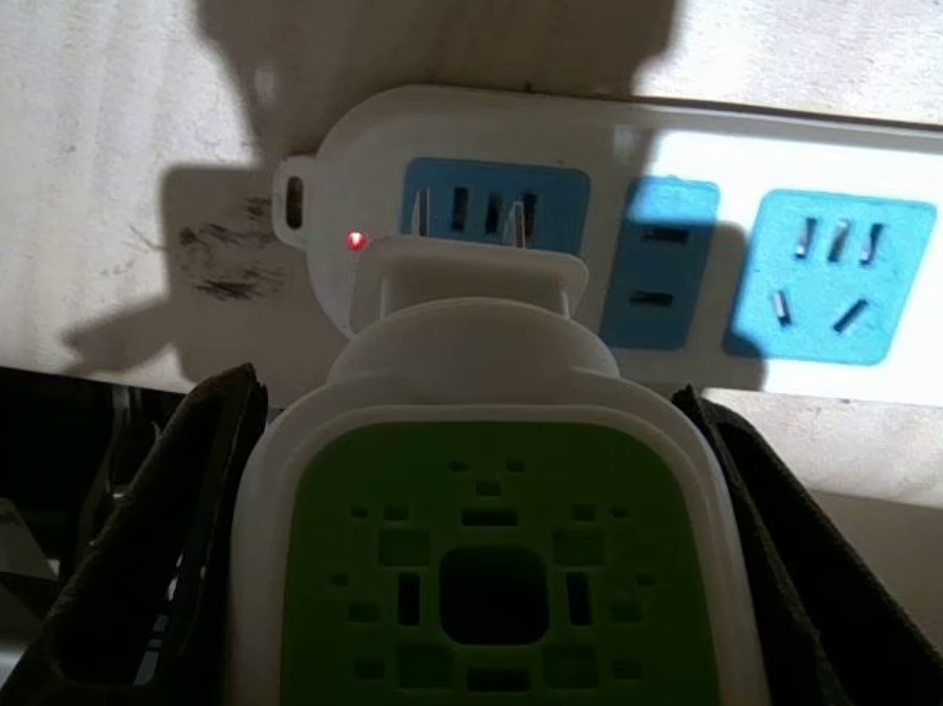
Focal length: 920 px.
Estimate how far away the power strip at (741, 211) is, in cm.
21.5
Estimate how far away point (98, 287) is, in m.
0.247
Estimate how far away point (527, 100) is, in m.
0.211
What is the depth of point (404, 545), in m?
0.083
